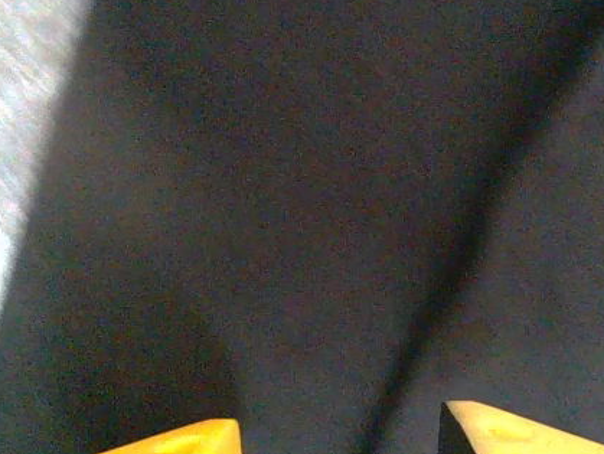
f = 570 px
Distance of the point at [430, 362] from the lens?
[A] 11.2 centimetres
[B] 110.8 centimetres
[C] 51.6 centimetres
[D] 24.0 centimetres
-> A
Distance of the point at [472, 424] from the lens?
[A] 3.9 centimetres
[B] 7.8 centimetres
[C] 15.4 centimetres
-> B
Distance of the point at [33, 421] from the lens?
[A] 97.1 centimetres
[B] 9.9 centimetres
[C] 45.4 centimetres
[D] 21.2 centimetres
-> B
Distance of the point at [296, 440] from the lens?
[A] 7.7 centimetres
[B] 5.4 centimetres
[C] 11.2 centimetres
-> C
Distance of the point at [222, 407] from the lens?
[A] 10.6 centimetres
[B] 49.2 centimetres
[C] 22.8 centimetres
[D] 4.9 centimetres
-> A
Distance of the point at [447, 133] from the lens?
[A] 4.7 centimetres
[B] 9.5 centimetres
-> B
